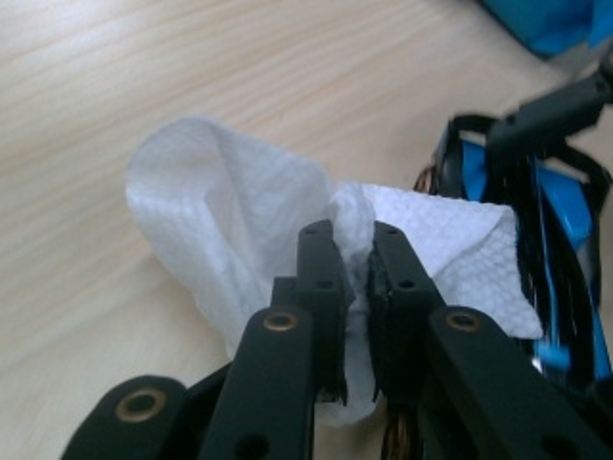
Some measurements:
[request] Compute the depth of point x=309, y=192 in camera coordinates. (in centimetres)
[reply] Roughly 9.6 centimetres
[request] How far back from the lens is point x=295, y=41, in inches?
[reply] Roughly 7.8 inches
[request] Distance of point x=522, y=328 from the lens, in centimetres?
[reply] Roughly 10.2 centimetres
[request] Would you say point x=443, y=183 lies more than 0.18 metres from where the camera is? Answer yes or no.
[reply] No
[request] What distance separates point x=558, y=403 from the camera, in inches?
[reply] Roughly 1.9 inches
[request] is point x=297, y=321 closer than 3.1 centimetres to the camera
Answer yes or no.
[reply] No
